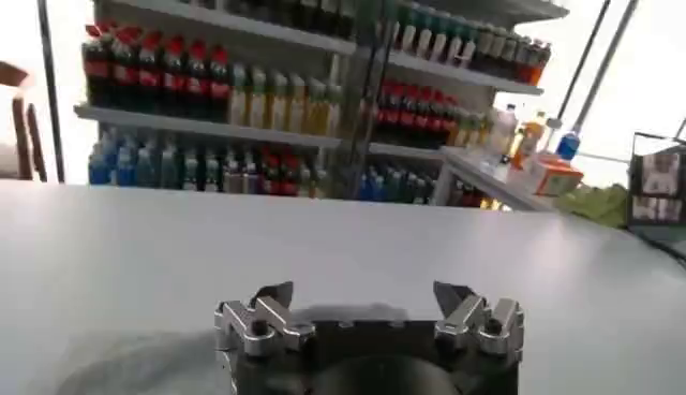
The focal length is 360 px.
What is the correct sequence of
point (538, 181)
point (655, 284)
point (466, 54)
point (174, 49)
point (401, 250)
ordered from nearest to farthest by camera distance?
1. point (401, 250)
2. point (655, 284)
3. point (538, 181)
4. point (174, 49)
5. point (466, 54)

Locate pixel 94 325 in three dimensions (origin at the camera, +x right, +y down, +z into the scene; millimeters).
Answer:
(-217, 108, 305)

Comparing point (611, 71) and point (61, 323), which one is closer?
point (61, 323)

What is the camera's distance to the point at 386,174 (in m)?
1.609

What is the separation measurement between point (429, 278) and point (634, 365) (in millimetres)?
251

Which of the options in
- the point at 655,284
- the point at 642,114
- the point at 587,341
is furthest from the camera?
the point at 642,114

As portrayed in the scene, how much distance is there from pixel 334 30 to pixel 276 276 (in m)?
1.145

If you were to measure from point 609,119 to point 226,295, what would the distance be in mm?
3671

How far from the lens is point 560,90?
2406mm

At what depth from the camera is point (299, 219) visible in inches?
22.40

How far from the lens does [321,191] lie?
1479 millimetres

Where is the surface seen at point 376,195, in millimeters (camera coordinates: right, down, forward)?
(144, -27, 1561)

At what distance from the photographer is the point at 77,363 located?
0.893ft

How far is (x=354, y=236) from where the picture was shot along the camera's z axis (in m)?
0.558

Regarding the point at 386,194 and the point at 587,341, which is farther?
the point at 386,194

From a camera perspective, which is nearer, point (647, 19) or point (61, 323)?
point (61, 323)

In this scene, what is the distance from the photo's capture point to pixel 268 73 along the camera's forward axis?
1323 mm

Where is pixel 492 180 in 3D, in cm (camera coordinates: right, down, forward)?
(48.9, -7.0, 116.2)

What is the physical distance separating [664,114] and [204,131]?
385.4cm

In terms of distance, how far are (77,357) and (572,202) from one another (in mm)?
1086

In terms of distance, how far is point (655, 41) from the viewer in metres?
2.788

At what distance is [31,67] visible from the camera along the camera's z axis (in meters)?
1.510

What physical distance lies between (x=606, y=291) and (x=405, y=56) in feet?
3.602
